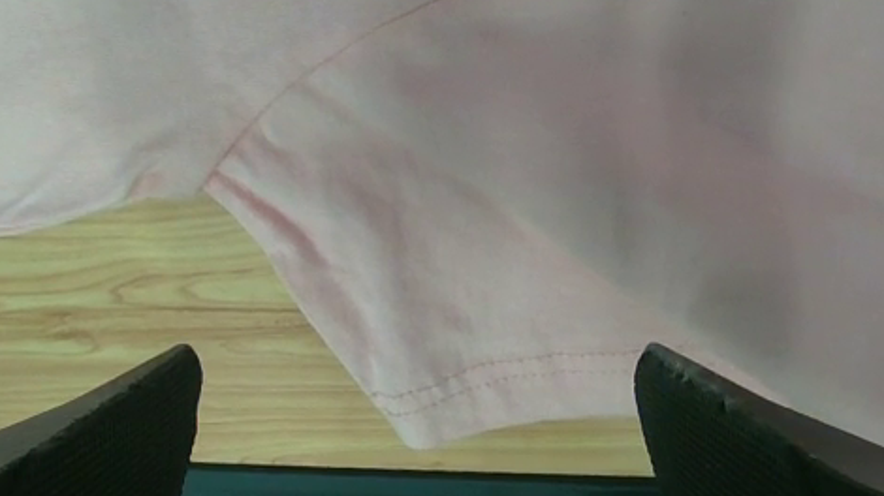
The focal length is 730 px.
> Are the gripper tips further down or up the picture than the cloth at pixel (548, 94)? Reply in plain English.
In the picture, the gripper tips appear further down.
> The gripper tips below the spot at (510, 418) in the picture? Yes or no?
No.
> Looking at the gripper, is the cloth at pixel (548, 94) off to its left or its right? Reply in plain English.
The answer is right.
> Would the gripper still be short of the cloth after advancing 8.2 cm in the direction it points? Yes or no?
No
